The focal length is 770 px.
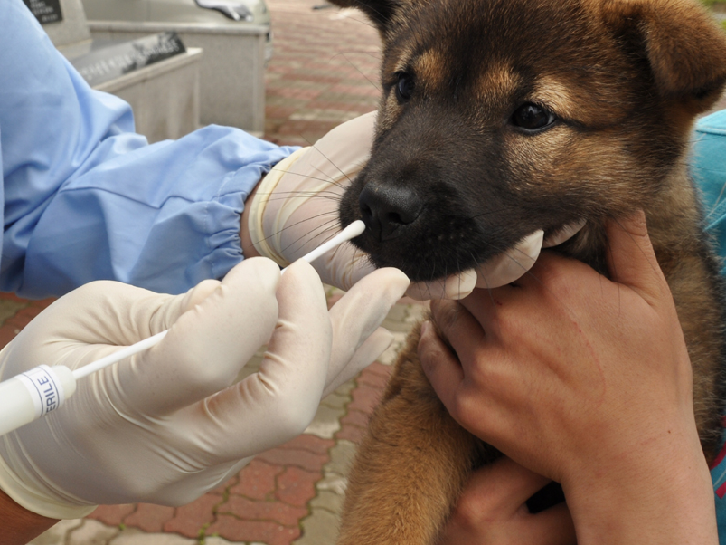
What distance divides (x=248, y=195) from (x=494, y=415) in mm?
1047

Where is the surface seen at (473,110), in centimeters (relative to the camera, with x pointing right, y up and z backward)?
(28, 41, -198)

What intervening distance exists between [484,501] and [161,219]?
1.17m

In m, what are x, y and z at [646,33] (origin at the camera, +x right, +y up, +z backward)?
(0.68, 0.58, -1.90)

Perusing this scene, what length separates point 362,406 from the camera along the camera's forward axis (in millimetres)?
5510

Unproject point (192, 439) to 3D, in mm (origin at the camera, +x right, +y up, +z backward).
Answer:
(-309, -302, -1380)

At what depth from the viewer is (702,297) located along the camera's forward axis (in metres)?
2.10

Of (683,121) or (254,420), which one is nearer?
(254,420)

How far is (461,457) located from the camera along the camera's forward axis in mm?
2161

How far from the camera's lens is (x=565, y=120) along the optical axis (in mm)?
1972

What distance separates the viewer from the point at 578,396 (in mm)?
1749

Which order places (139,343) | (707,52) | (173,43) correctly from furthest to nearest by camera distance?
(173,43), (707,52), (139,343)

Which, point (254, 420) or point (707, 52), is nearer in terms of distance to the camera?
point (254, 420)

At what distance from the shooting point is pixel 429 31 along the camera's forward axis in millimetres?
2134

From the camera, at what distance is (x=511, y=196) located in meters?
1.92

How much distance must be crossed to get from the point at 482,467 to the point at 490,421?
388 millimetres

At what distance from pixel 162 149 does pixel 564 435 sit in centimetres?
143

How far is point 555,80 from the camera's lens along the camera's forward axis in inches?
77.2

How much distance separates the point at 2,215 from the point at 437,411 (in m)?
1.29

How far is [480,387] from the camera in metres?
1.89

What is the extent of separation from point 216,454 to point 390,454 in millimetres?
780

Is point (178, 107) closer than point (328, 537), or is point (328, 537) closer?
point (328, 537)

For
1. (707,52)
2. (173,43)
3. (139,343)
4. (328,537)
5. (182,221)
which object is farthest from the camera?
(173,43)
